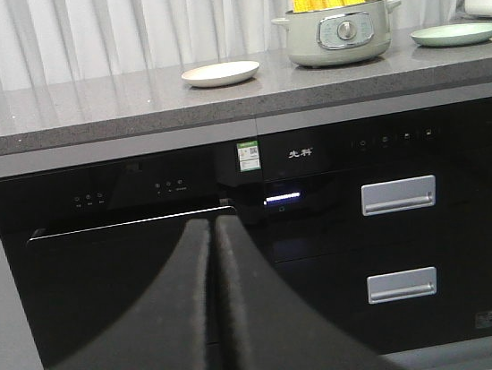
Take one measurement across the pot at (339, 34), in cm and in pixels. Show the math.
True size ≈ 12.6 cm
Opposite edges: (335, 7), (345, 63)
Apparent size = √((345 − 335)² + (63 − 7)²) = 57 px
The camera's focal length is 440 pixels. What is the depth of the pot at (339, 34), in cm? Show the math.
Depth = focal length × true size ÷ apparent size = 440 × 12.6 ÷ 57 = 97.3 cm
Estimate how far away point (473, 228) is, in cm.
104.6
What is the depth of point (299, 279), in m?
1.068
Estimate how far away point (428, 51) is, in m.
1.059
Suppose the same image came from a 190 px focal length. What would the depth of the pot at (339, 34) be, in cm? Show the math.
Depth = focal length × true size ÷ apparent size = 190 × 12.6 ÷ 57 = 42.0 cm
